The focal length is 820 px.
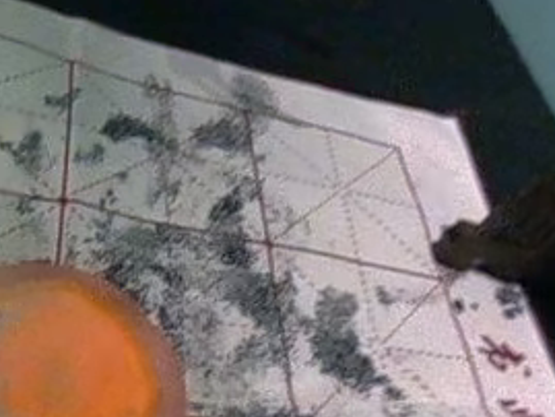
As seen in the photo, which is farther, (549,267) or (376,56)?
(376,56)

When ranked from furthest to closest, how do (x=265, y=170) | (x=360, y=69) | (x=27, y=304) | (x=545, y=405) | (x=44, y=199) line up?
(x=360, y=69), (x=265, y=170), (x=545, y=405), (x=44, y=199), (x=27, y=304)

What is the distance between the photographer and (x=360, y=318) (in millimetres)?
378

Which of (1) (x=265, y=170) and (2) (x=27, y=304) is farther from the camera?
(1) (x=265, y=170)

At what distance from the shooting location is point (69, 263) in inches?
12.95

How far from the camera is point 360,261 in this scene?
405 millimetres

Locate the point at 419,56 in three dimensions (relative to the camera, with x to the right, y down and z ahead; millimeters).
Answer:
(97, -104, 579)

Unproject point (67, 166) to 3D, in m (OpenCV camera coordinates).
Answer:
(-0.095, -0.019, 0.364)

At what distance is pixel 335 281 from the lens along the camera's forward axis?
38.8cm

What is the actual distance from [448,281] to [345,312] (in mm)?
74

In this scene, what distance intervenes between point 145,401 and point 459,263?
0.678 feet

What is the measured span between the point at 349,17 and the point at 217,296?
29.4 centimetres

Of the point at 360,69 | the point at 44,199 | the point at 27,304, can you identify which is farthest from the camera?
the point at 360,69

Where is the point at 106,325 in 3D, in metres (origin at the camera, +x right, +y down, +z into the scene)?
(-0.064, 0.043, 0.296)

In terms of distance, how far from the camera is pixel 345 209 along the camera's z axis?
42.8cm

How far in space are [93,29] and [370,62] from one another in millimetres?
190

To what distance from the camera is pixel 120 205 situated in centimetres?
36.3

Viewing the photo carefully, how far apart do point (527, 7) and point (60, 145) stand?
43.4cm

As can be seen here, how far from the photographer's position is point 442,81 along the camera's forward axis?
1.865ft

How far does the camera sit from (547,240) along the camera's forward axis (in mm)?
420

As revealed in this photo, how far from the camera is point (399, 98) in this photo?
20.82 inches

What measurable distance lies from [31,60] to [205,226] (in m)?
0.123
